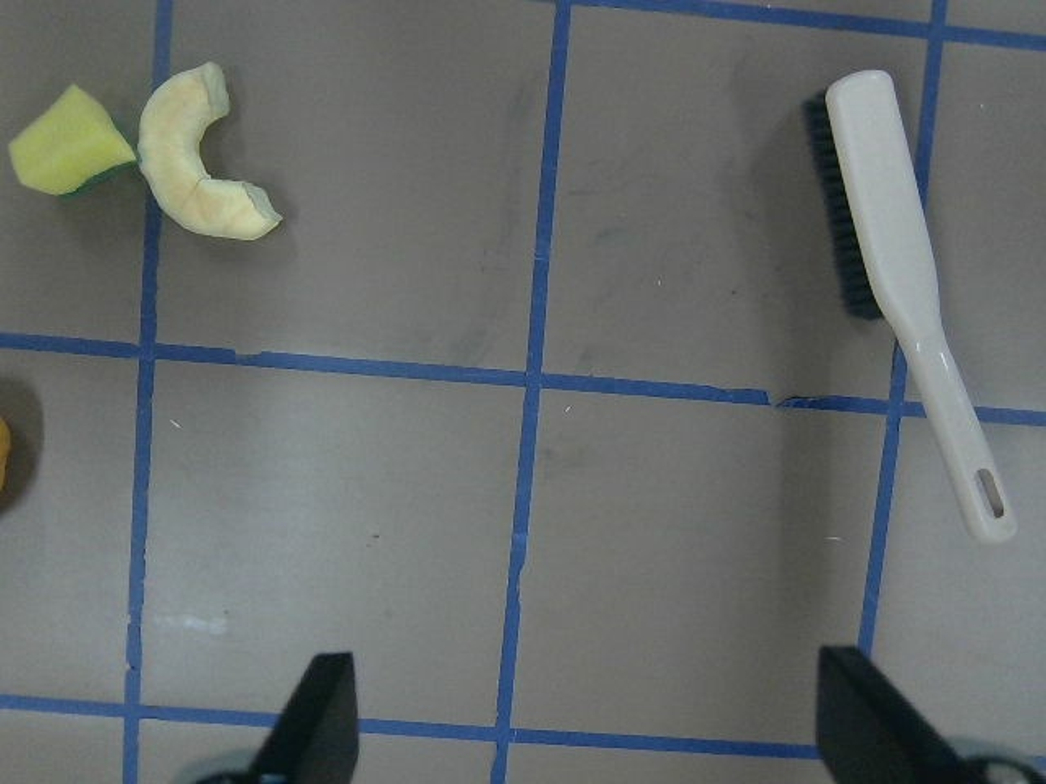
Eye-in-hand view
Need to know how long the wedge at (x=71, y=142) is before moving on. (Unit: millimetres) Return JSON.
=> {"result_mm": 67}
How far from the camera would you say the wedge at (x=71, y=142) is, in millimetres? Return JSON.
=> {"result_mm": 438}
I'm wondering how far the wedge at (x=71, y=142) is from the slice at (x=170, y=154). (Unit: millimetres) Return JSON.
=> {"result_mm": 56}
